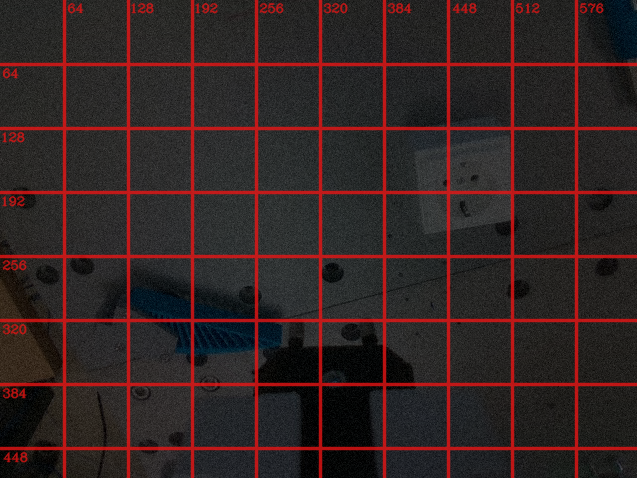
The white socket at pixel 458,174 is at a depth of 41.2cm.
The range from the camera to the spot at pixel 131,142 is 42.9cm.
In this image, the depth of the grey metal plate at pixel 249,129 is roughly 42.7cm.
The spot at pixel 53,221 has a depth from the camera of 45.6cm.
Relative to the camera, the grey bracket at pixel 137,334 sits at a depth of 45.2cm.
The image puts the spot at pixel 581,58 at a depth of 41.1cm.
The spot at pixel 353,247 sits 47.1cm from the camera.
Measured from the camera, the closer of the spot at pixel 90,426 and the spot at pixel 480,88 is the spot at pixel 480,88.
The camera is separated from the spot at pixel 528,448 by 56.5cm.
